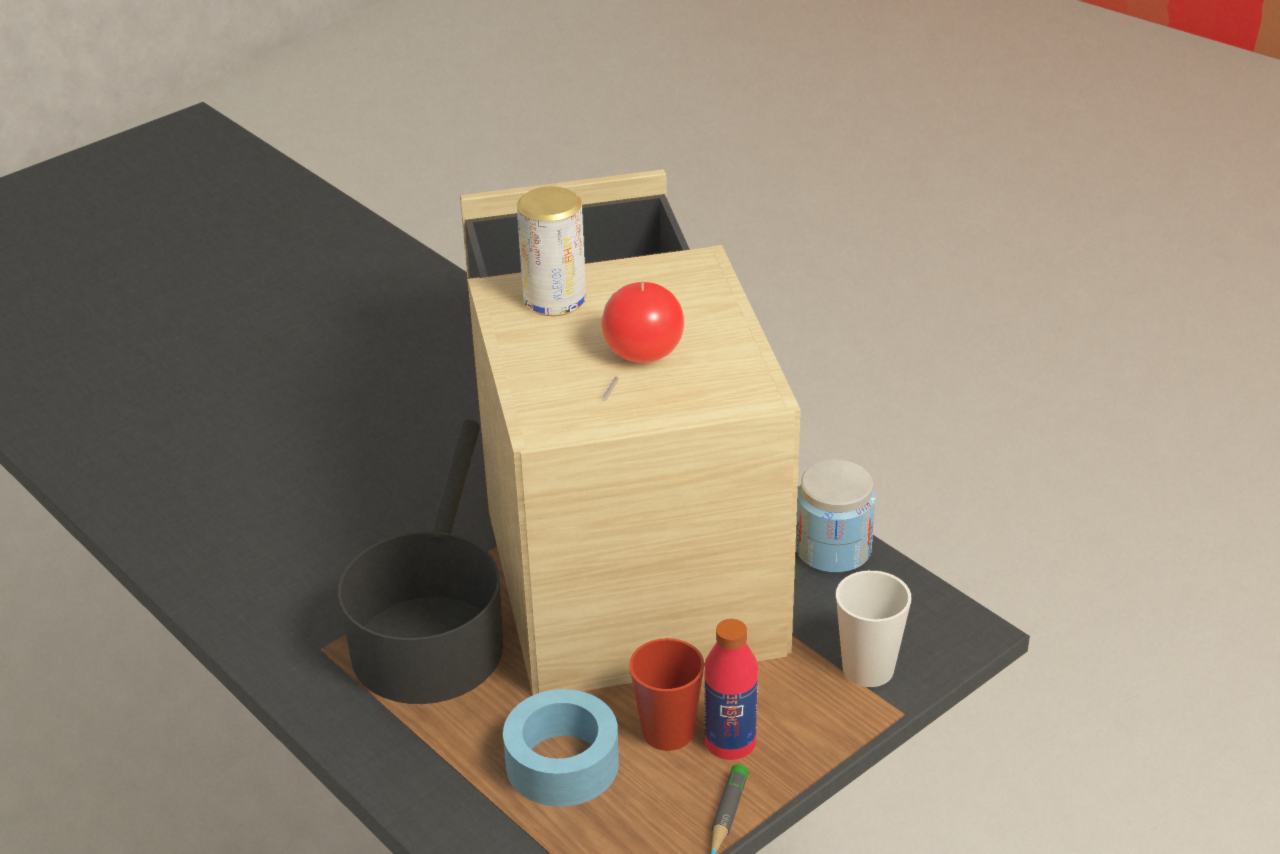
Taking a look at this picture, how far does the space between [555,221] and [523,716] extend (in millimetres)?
498

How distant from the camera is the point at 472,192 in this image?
4.401 metres

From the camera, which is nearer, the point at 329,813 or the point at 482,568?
the point at 482,568

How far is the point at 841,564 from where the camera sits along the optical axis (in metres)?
2.113

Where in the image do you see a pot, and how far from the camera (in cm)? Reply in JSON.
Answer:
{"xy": [425, 604], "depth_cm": 209.1}

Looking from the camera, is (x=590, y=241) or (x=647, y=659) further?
(x=590, y=241)

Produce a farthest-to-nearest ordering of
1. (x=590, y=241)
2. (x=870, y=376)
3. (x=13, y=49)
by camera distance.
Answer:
(x=13, y=49) → (x=870, y=376) → (x=590, y=241)

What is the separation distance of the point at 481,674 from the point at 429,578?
5.88 inches

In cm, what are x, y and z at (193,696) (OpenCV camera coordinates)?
(-73.7, 44.5, 310.9)

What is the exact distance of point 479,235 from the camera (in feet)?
7.253

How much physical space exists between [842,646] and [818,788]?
0.164m

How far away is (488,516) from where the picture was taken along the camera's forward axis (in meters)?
2.220

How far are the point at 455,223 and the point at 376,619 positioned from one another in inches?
91.42

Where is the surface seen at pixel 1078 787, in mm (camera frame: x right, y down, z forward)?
(678, 557, 2911)

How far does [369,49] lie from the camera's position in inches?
197.33

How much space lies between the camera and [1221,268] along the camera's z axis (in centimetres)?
407.2

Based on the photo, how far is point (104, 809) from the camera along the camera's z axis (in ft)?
9.576

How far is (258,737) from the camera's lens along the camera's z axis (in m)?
3.033
